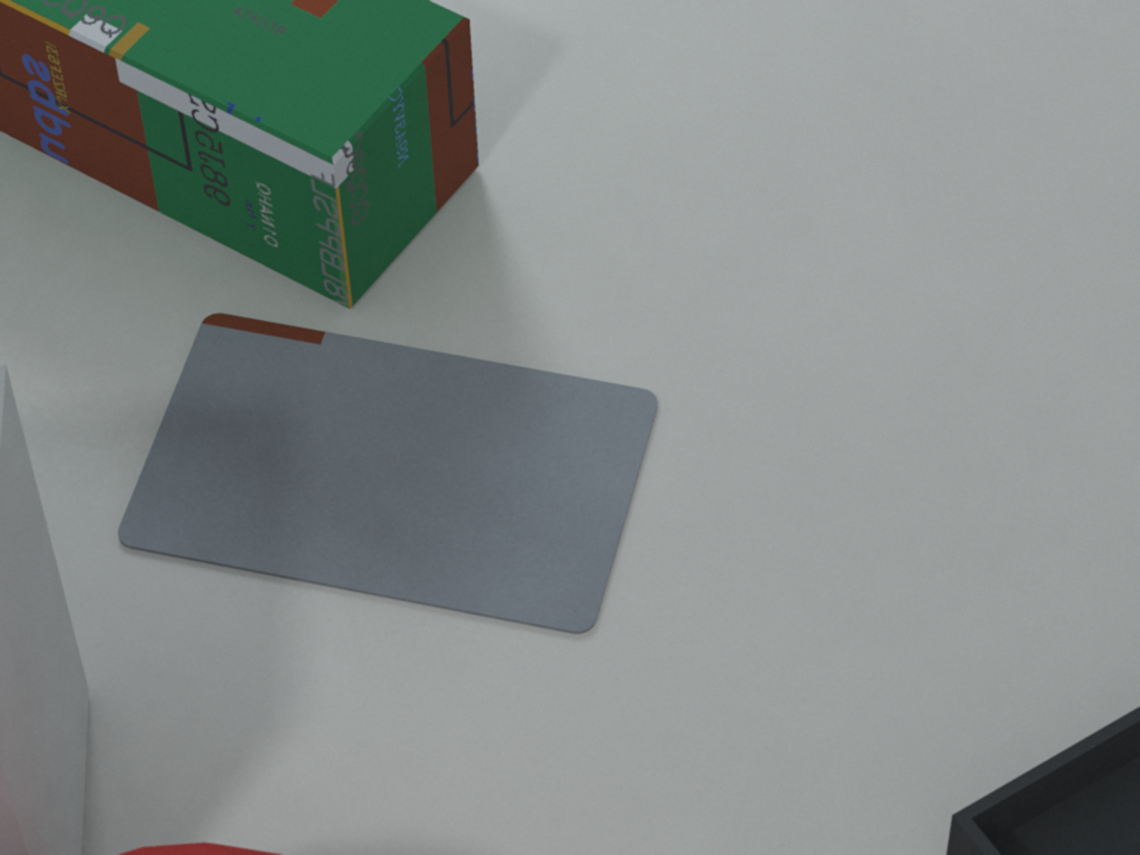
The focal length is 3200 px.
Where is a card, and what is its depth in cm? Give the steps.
Location: (393, 472)
Edge pixels: (159, 424), (626, 514)
Size in pixels = sqrt((626 - 159)^2 + (514 - 424)^2) = 476 px
True size: about 8.6 cm
Depth = focal length * true size / size in pixels = 3200 * 8.6 / 476 = 57.8 cm
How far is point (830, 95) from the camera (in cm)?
62.2
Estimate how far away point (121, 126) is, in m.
0.592
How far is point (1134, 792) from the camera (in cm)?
52.2
